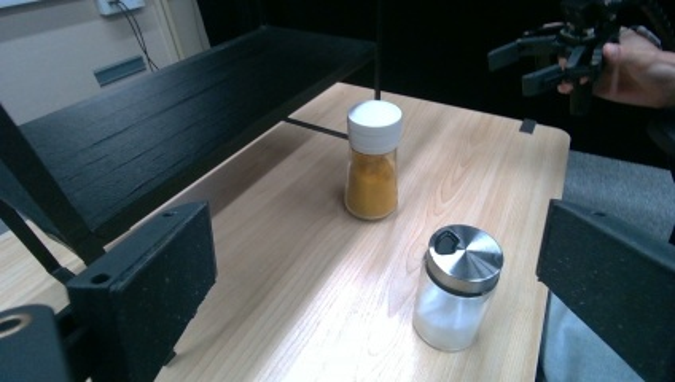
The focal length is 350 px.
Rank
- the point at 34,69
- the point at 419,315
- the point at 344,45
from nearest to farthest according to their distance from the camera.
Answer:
the point at 419,315 → the point at 344,45 → the point at 34,69

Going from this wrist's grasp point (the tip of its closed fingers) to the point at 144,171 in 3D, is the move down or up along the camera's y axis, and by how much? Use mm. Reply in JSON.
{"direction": "up", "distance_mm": 25}

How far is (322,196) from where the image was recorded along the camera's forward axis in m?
0.54

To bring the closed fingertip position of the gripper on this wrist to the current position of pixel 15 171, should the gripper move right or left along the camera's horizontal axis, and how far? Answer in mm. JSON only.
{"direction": "left", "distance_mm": 187}

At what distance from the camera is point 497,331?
368 mm

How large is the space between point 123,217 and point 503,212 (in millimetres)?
475

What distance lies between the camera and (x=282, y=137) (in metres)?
0.68

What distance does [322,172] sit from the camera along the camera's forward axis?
59.0 centimetres

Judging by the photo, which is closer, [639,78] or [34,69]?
[639,78]

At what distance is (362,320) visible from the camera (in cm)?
38.3

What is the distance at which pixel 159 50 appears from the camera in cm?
165.6

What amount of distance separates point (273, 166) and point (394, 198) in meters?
0.23

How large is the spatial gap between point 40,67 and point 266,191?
1.40 metres

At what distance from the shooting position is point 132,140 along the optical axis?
0.33 m

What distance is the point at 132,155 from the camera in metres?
0.31

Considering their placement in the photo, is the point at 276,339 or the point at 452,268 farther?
the point at 276,339

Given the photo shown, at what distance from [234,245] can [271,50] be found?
293 millimetres

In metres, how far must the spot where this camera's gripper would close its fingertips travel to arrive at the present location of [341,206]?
0.41

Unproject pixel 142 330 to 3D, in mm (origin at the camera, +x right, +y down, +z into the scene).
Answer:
(-36, 26, 63)

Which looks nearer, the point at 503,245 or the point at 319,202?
the point at 503,245

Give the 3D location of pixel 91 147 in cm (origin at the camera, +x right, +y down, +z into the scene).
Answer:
(-23.3, -4.2, 32.4)

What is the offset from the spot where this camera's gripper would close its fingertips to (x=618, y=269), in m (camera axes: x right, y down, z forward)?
(0.050, 0.009, -0.041)

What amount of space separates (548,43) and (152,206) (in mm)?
584

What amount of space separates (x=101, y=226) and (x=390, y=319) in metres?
0.29

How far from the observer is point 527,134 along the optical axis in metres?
0.67

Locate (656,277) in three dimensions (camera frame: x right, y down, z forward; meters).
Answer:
(0.060, 0.016, 0.065)

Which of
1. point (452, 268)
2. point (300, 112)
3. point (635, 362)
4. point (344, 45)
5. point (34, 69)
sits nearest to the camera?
point (635, 362)
